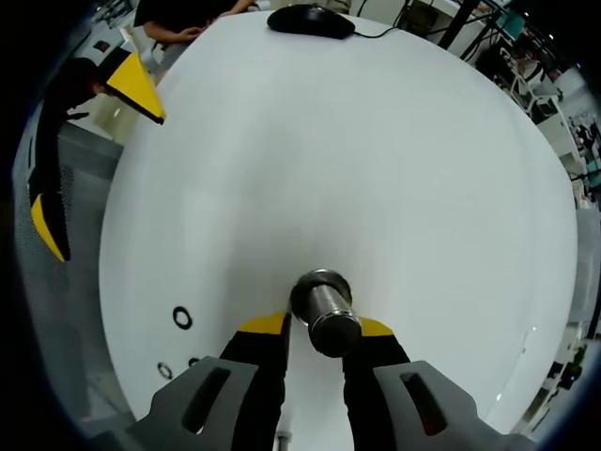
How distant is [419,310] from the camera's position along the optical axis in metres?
0.125

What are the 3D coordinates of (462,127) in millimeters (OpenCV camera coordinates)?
(170, -112, 146)

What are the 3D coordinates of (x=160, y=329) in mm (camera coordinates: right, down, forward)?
(-123, 84, 117)

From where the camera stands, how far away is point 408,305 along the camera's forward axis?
4.94 inches

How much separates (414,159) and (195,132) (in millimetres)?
184

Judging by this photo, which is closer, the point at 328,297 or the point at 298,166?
the point at 328,297

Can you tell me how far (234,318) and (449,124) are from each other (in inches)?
10.29

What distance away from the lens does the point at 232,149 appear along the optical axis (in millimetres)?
135

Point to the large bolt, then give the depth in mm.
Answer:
(324,308), 70 mm

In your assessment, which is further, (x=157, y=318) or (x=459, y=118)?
(x=459, y=118)

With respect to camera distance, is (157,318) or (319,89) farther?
(319,89)

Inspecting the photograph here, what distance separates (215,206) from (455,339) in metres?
0.232

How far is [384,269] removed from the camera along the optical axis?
5.04 inches

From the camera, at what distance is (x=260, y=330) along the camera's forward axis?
0.270 feet

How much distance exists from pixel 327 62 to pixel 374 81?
0.051 meters

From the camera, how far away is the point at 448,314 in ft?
0.411

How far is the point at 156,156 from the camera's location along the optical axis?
0.438 feet

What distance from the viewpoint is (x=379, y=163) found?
137 millimetres
